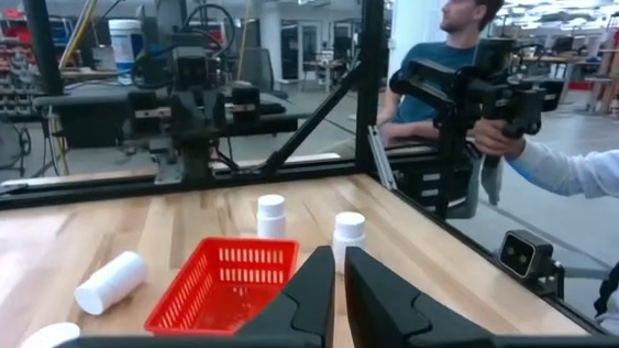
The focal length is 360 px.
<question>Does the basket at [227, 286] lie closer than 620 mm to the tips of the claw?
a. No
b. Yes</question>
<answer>b. Yes</answer>
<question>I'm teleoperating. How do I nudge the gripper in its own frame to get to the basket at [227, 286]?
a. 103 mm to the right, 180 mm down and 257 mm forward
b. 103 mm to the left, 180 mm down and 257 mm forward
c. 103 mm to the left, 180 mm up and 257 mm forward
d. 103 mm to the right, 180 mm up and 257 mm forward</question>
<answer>b. 103 mm to the left, 180 mm down and 257 mm forward</answer>
